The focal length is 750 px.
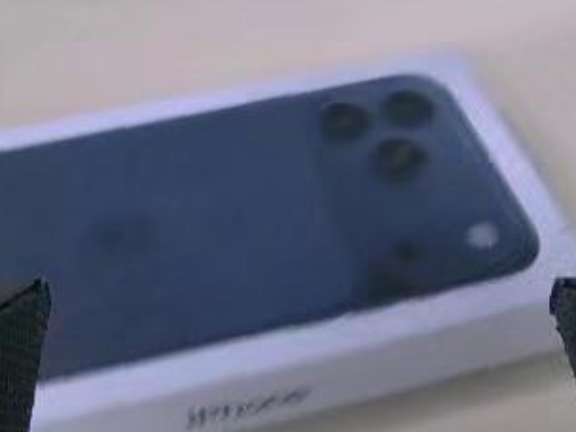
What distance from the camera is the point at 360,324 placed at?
0.164 meters

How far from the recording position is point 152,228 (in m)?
0.177

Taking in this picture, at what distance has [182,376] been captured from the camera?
0.152 m

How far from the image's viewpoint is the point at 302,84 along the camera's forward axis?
8.44 inches

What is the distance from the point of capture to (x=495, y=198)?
0.629ft

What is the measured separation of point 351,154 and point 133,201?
58 millimetres

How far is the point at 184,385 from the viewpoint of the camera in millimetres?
150

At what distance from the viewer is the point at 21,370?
0.289 ft

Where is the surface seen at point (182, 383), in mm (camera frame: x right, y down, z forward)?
(-22, 34, 151)

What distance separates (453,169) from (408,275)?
3.8 centimetres

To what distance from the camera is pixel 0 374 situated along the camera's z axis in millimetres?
80

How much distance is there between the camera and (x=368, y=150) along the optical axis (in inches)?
7.86

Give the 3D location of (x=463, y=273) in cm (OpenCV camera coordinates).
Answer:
(4.0, 1.3, 17.5)

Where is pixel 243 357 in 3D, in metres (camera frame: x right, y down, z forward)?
(-0.009, 0.030, 0.156)
